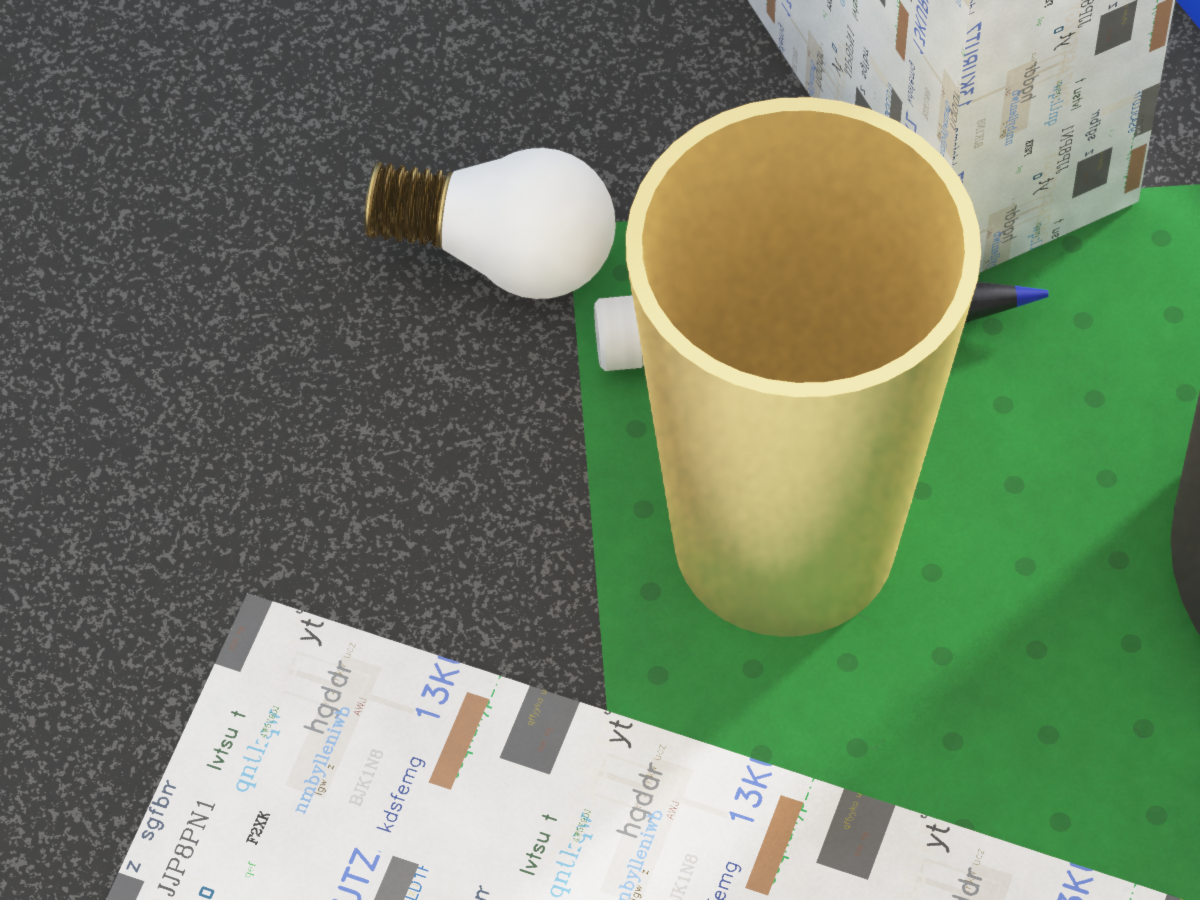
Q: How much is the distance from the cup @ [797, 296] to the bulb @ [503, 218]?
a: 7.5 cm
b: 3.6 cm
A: a
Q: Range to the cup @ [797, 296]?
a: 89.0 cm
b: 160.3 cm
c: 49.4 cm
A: a
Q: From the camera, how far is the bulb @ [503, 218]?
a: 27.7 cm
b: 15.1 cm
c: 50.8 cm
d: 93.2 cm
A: d
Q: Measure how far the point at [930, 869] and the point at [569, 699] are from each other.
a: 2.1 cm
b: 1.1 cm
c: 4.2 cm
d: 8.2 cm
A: d
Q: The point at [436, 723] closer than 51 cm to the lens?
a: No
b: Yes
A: a
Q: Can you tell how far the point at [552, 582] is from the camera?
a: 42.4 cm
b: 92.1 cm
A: b
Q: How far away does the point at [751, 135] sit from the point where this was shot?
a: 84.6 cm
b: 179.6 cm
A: a
